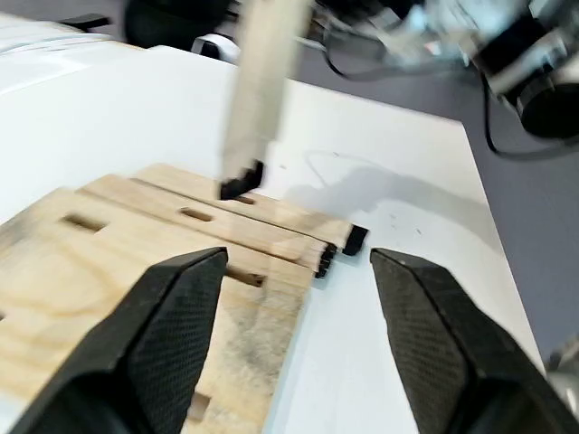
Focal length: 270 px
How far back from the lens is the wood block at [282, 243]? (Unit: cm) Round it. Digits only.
24

